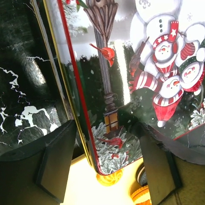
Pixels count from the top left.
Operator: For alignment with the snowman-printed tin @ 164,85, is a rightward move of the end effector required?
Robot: yes
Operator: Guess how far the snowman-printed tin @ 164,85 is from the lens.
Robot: roughly 149 millimeters
